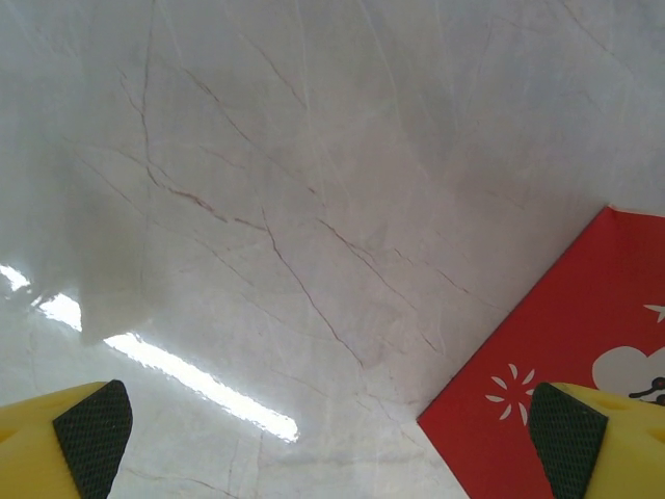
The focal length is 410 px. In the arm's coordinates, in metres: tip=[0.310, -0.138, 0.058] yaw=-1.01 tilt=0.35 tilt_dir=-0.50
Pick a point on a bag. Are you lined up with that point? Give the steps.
Bag: at (556, 353)
Going straight down, the gripper lands at: (289, 326)
Offset right in the picture ≈ 0.088 m
Offset up in the picture ≈ -0.013 m
Picture right, in the arm's axes = (cos(yaw), sin(yaw)) = (cos(-1.01), sin(-1.01)) = (0.532, -0.847)
Picture up, in the arm's axes = (-sin(yaw), cos(yaw)) = (0.847, 0.532)
Move = offset right × picture right + offset up × picture up = 0.088 × (0.532, -0.847) + (-0.013) × (0.847, 0.532) = (0.036, -0.081) m
Target = tip + move = (0.310, -0.138) + (0.036, -0.081) = (0.346, -0.219) m
Distance to move = √(0.036² + (-0.081)²) = 0.089 m
Lined up (within 0.02 m)? 0.089 ≥ 0.02, so no
